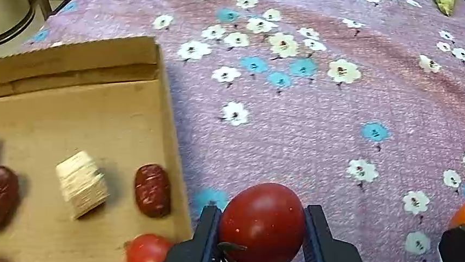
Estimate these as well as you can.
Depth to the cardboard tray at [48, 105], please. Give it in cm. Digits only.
22.1
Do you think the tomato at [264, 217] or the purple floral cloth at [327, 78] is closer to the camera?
tomato
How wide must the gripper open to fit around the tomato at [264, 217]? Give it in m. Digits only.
0.030
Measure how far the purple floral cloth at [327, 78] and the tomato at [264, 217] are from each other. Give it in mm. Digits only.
191
